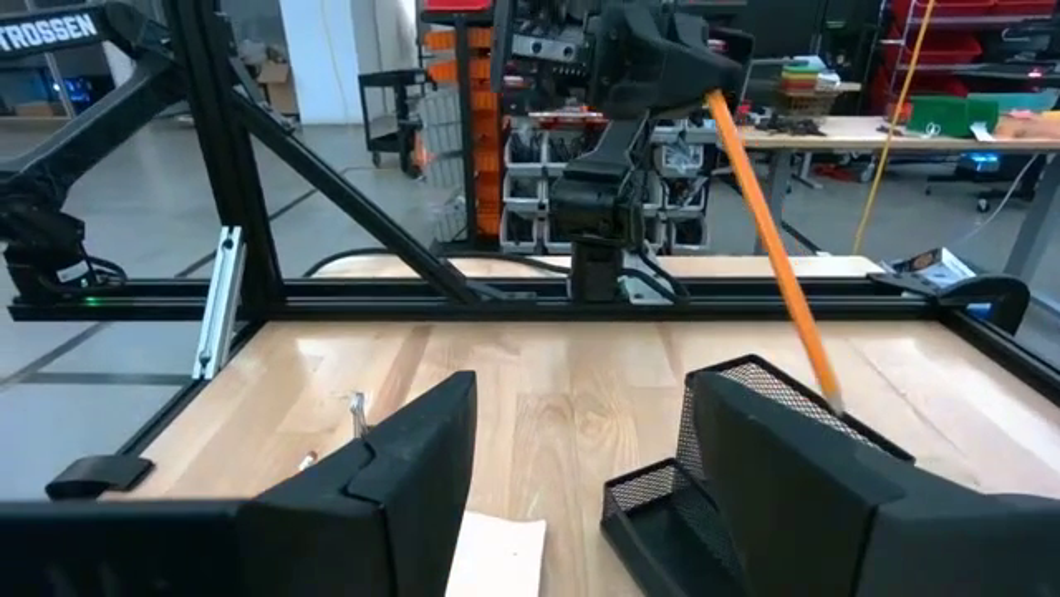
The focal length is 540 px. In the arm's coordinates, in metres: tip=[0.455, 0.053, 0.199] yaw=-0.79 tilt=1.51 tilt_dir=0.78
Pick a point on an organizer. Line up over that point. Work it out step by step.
Organizer: at (671, 528)
Where the gripper would land: below the image
Gap right in the image: about 0.069 m
Gap up in the image: about 0.148 m
Image right, in the arm's axes = (cos(yaw), sin(yaw)) = (cos(-0.79), sin(-0.79)) = (0.704, -0.710)
Image up, in the arm's axes = (-sin(yaw), cos(yaw)) = (0.710, 0.704)
Move = gap right * image right + gap up * image up = 0.069 * (0.704, -0.710) + 0.148 * (0.710, 0.704) = (0.154, 0.055) m
Goal = tip + move = (0.455, 0.053) + (0.154, 0.055) = (0.609, 0.108) m
Distance to move = sqrt(0.154^2 + 0.055^2) = 0.164 m
Lined up before the move (within 0.02 m)? 0.164 >= 0.02, so no
